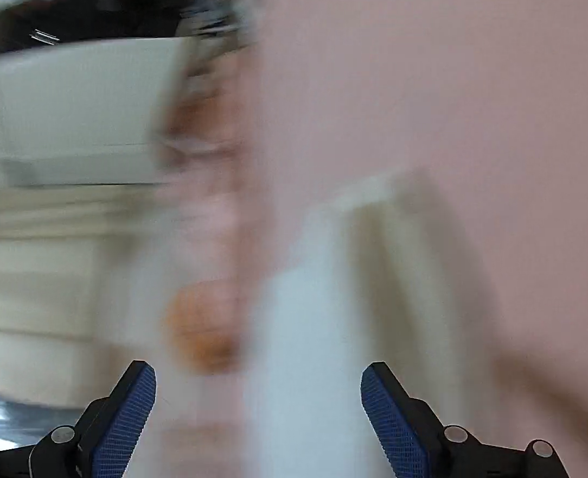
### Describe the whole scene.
The view is very blurry, with a broad pink surface on the right and a pale, folded-looking object in the middle. Pale shapes and a small orange blur are on the left. Two dark gripper fingers with blue pads reach in from the bottom.

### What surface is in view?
There is a broad, plain pink surface, too blurry to identify for certain.

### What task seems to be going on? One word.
Unclear

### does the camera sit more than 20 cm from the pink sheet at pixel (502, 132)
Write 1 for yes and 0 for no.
0

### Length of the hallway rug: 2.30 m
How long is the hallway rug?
2.30 m

